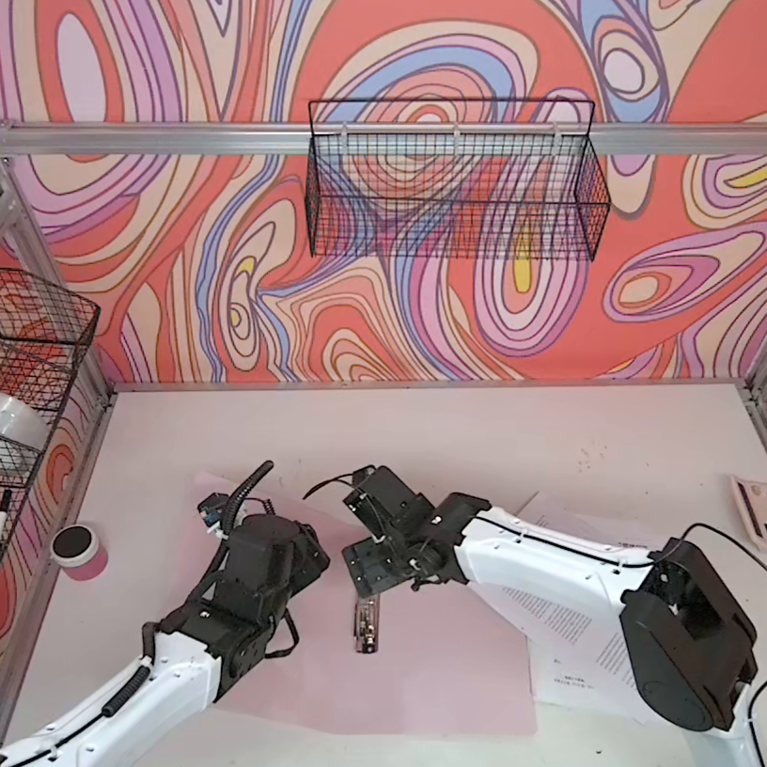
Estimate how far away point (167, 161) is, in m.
0.96
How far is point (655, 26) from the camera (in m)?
0.86
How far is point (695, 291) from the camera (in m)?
1.15
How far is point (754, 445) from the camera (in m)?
1.17
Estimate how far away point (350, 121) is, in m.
0.93
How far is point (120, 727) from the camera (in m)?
0.49
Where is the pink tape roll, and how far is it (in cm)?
(73, 546), 95.3 cm
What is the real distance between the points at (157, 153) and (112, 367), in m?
0.42
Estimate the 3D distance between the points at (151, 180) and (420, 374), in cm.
54.1
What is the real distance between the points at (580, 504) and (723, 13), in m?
0.68
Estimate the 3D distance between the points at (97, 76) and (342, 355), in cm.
54.9
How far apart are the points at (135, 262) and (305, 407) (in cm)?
36.9
